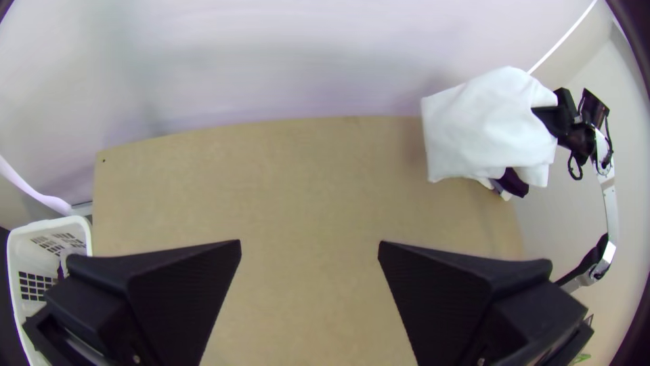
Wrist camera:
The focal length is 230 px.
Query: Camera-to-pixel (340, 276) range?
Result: The depth is 39.5 cm.
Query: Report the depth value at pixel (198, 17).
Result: That's 27.9 cm.
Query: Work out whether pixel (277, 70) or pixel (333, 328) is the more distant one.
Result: Pixel (277, 70), it's more distant.
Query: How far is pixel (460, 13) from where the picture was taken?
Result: Pixel (460, 13) sits about 35.6 cm away.
